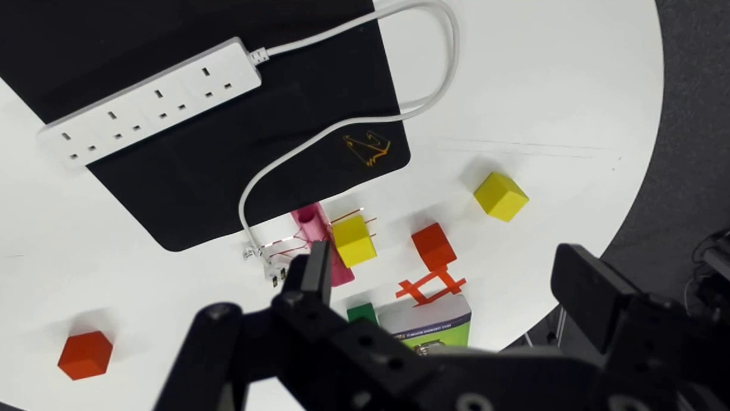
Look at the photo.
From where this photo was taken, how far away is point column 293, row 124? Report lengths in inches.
I'd say 19.5 in.
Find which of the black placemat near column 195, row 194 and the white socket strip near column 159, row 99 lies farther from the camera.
the black placemat
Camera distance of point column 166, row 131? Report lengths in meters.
About 0.465 m from the camera.
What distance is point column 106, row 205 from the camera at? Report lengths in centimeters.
Estimated at 51.1 cm.
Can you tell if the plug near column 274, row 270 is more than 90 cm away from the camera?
no
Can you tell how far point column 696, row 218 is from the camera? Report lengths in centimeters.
Its depth is about 212.5 cm.
